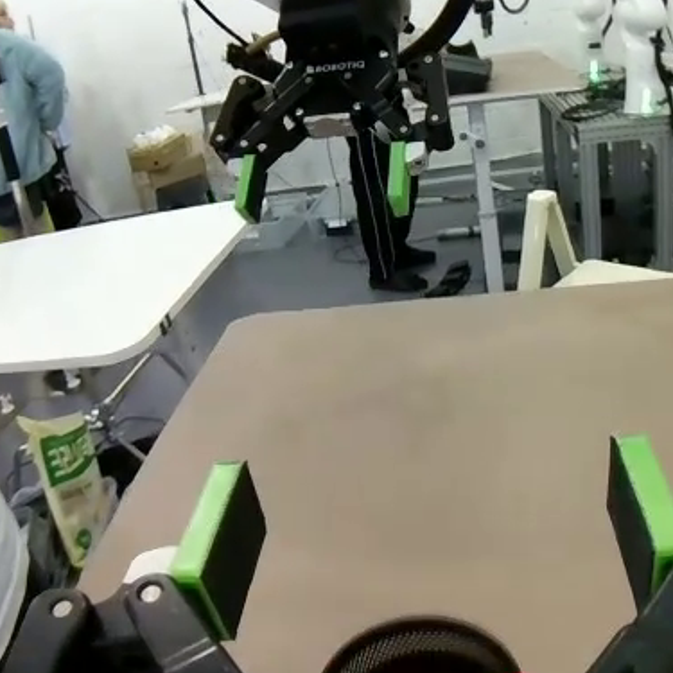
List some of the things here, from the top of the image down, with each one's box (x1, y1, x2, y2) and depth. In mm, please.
- white folding table: [167, 50, 581, 293], 2363 mm
- cardboard box: [127, 135, 192, 172], 3499 mm
- cardboard box: [133, 153, 208, 212], 3657 mm
- green and white bag: [18, 415, 115, 567], 1526 mm

